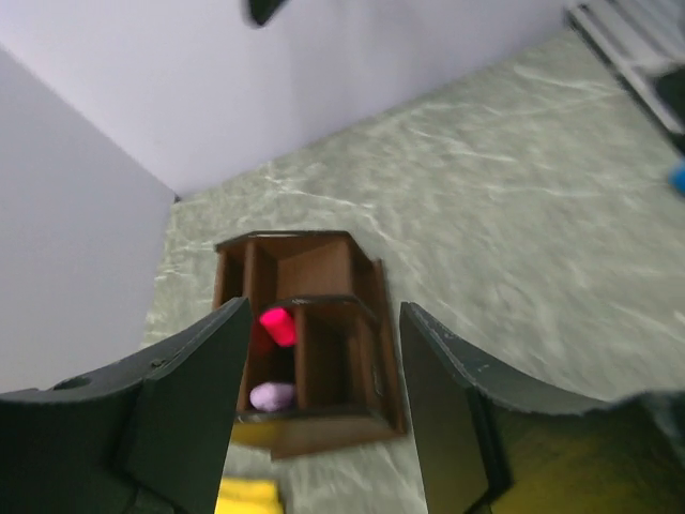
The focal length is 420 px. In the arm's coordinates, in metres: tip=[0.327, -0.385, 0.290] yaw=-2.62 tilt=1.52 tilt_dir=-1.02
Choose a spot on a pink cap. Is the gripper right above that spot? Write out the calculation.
Pink cap: at (279, 323)
Going straight down, the gripper lands at: (476, 458)
Error right in the picture ≈ -0.133 m
Error up in the picture ≈ 0.100 m
Picture right, in the arm's axes = (cos(yaw), sin(yaw)) = (cos(-2.62), sin(-2.62)) = (-0.867, -0.498)
Picture up, in the arm's axes = (-sin(yaw), cos(yaw)) = (0.498, -0.867)
Move = error right · picture right + error up · picture up = -0.133 · (-0.867, -0.498) + 0.100 · (0.498, -0.867) = (0.165, -0.020) m
Target = tip + move = (0.327, -0.385) + (0.165, -0.020) = (0.492, -0.405) m
Length of the move = √(0.165² + (-0.020)²) = 0.166 m
Lined up (within 0.02 m)? 0.166 ≥ 0.02, so no
